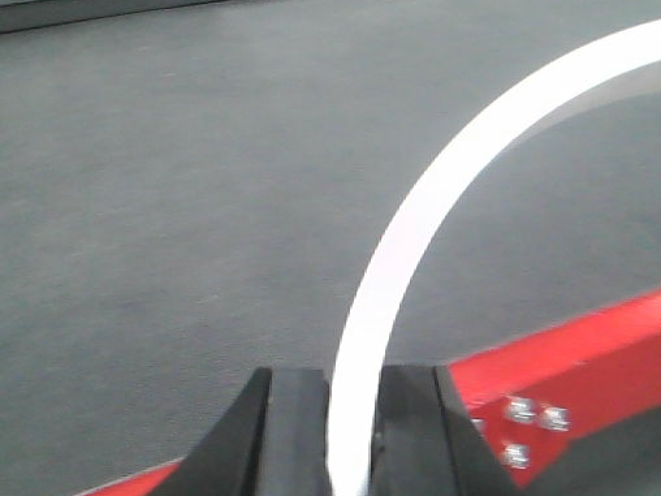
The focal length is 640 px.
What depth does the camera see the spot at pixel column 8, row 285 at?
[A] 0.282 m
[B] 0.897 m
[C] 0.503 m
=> C
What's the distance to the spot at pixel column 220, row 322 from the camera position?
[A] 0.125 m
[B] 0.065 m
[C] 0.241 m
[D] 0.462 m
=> D
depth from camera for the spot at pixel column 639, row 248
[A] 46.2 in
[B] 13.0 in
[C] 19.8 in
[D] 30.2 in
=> C
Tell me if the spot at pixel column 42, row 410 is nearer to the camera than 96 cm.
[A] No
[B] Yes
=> B
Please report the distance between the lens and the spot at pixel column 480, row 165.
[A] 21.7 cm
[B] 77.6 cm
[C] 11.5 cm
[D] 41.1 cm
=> C
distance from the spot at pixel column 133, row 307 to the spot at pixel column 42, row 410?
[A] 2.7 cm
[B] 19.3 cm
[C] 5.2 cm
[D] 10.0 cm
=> D
